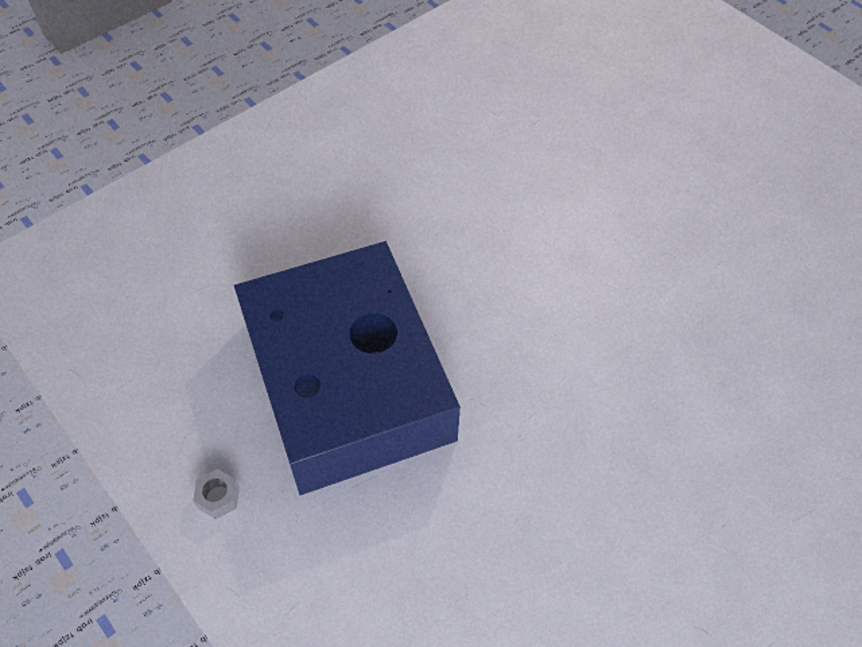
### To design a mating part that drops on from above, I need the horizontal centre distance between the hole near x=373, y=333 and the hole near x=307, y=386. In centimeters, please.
8.7

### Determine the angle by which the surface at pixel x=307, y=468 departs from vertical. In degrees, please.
0

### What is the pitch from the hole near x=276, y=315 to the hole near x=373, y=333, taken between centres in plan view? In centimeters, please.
10.1

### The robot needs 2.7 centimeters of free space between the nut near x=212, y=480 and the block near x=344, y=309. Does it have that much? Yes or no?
yes

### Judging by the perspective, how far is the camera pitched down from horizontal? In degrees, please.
57

